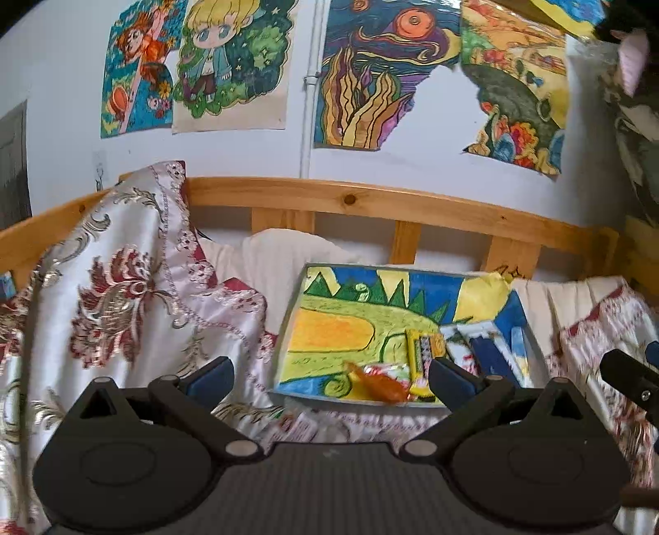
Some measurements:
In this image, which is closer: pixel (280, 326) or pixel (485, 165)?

Pixel (280, 326)

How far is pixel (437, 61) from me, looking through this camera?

About 17.2 in

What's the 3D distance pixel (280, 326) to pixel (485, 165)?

About 19.3 in

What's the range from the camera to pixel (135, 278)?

About 12.0 in

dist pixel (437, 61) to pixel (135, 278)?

About 24.2 in

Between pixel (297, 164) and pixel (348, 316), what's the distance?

About 12.4 in

